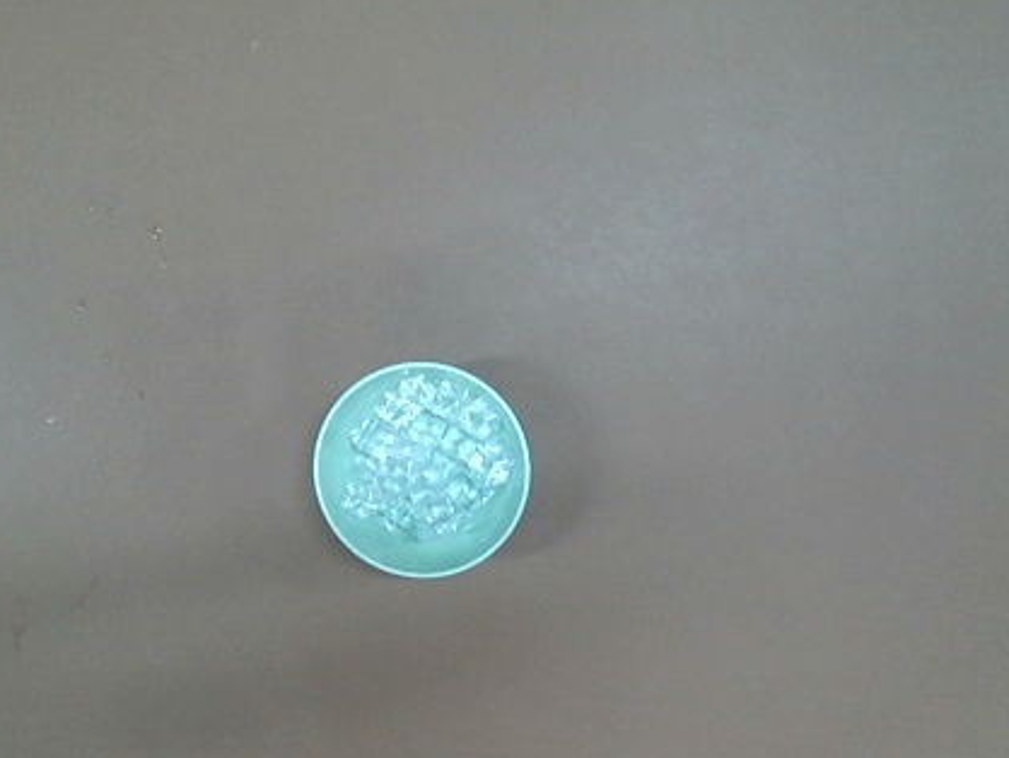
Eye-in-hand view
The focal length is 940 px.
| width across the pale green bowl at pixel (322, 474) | 13.6 centimetres. |
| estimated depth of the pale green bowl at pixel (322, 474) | 57.9 centimetres. |
